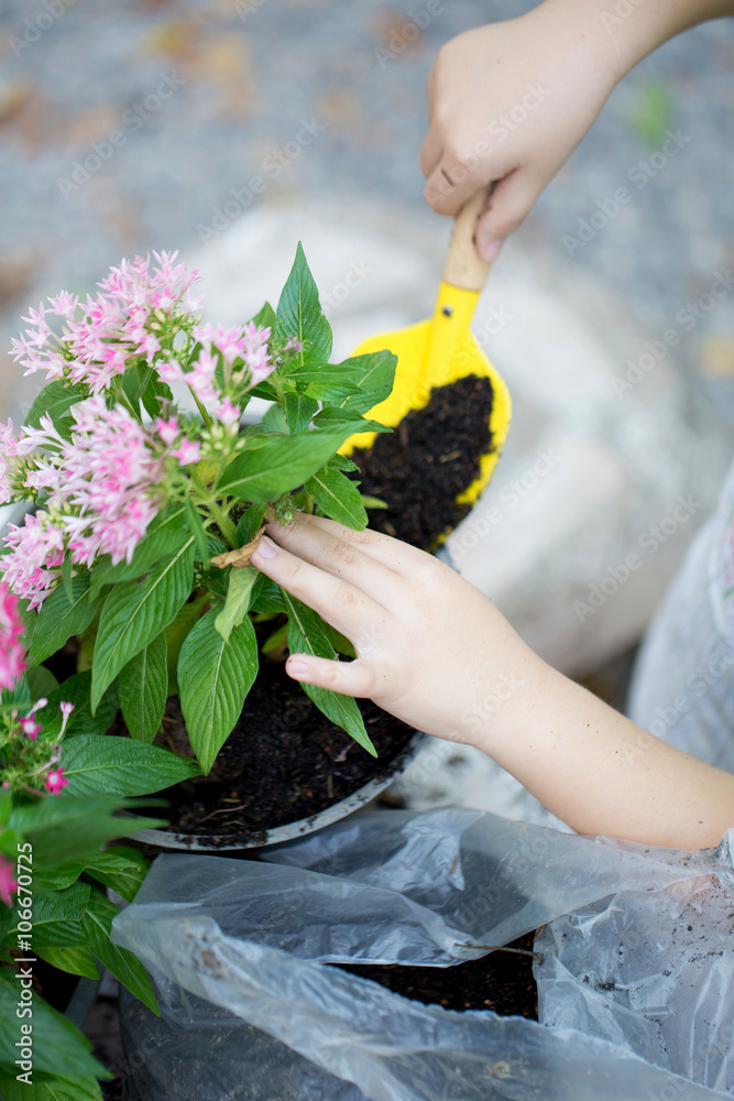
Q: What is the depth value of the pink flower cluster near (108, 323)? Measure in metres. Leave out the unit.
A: 0.418
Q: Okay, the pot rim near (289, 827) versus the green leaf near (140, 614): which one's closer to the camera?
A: green leaf
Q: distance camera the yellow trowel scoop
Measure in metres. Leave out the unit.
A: 0.677
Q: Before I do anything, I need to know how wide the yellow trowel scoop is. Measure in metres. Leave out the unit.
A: 0.080
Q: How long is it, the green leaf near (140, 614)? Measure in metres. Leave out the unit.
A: 0.080
